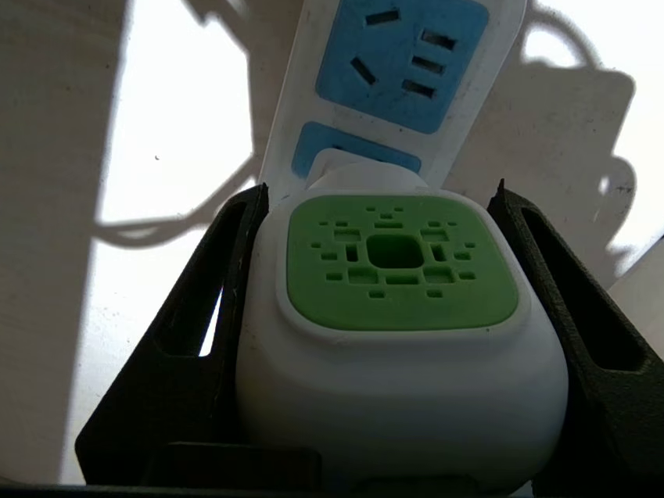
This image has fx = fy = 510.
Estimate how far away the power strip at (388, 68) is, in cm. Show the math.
Real size ≈ 5.4 cm
Edges: (294, 44), (487, 94)
Apparent size = √((487 - 294)² + (94 - 44)²) = 199 px
Depth = focal length · real size / apparent size = 510 · 5.4 / 199 = 13.8 cm
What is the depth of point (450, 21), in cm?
12.7
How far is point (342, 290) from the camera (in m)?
0.077
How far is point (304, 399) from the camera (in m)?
0.068
